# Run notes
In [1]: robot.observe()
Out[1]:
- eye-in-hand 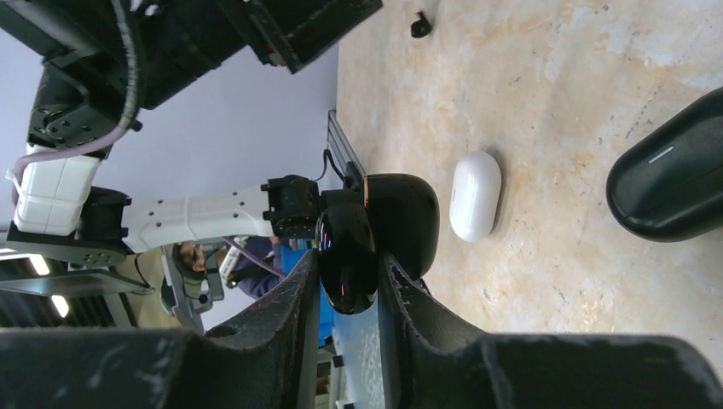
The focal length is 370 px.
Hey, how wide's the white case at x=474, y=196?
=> 3.5 centimetres
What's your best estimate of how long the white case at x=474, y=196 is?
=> 6.5 centimetres
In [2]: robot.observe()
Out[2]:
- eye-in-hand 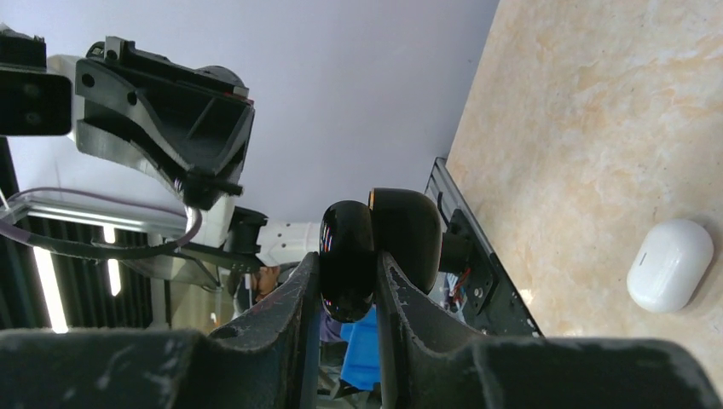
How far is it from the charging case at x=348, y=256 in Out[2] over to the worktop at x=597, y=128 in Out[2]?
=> 33.6 centimetres
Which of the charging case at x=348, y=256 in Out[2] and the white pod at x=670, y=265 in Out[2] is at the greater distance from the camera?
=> The white pod
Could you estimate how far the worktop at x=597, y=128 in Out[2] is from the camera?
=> 35.5 centimetres
